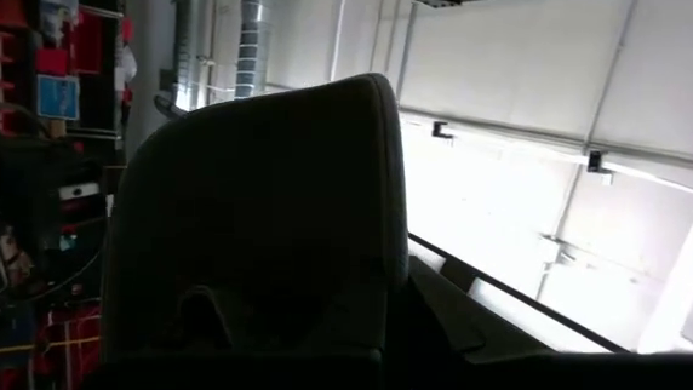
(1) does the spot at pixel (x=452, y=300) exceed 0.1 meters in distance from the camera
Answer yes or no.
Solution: No
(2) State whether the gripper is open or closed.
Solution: It can't be determined, because no gripper jaws can be clearly made out in the photo.
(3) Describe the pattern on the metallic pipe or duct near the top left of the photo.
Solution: It has ridged bands running around it.
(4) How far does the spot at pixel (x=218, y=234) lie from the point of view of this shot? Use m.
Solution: 0.16 meters
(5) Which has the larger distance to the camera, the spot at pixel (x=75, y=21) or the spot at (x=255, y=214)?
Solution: The spot at pixel (x=75, y=21)
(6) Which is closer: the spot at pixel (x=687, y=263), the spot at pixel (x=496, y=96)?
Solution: The spot at pixel (x=687, y=263)
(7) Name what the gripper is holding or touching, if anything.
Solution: Nothing that can be clearly seen
